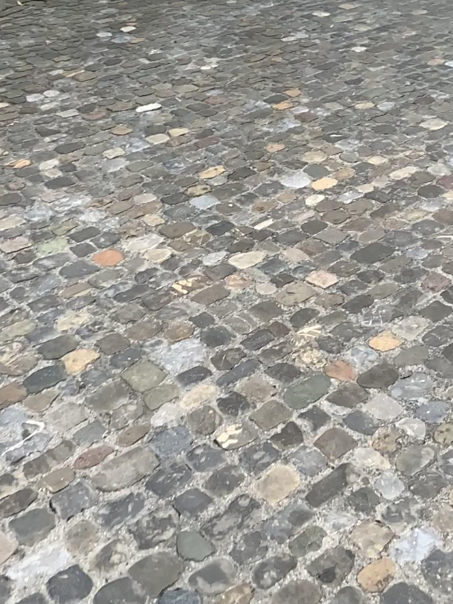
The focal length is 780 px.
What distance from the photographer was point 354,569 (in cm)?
167

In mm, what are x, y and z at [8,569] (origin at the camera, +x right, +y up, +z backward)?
(-462, -565, -1661)

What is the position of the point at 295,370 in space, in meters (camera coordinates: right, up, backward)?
(0.19, -0.19, -2.19)

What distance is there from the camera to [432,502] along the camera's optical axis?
5.95 ft

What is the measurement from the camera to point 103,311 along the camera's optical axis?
240 cm

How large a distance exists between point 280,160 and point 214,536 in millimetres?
1945

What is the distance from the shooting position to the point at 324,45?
4640mm

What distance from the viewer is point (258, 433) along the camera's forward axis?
1995mm

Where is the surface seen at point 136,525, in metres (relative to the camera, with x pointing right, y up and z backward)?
(-0.20, -0.50, -1.76)

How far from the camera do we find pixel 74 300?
2.45m

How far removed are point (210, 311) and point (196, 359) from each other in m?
0.23

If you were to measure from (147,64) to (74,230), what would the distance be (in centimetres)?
189

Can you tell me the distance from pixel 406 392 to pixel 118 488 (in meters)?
0.81

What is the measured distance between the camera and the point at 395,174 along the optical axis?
3203 mm

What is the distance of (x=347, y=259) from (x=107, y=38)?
2841 mm

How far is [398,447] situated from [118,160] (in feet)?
6.15

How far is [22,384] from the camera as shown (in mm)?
2136

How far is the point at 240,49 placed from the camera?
15.0 feet
